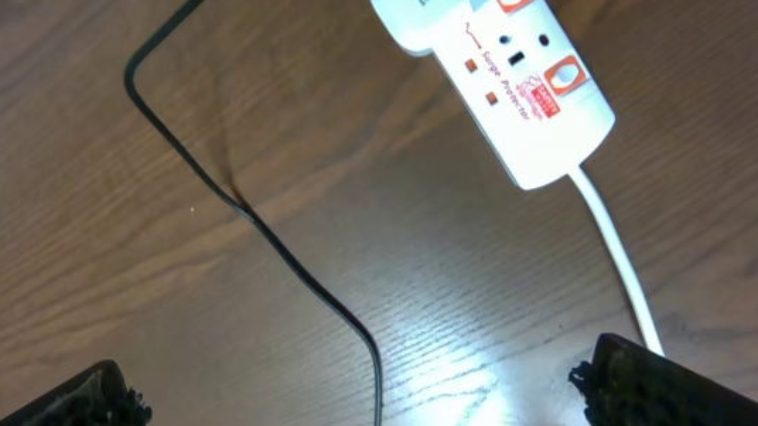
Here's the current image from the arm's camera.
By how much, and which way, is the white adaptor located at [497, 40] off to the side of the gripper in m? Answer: right: 0.085
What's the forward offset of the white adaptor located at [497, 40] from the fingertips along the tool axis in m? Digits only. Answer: 0.205
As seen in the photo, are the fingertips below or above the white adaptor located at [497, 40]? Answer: below
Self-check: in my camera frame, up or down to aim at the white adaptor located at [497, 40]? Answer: up
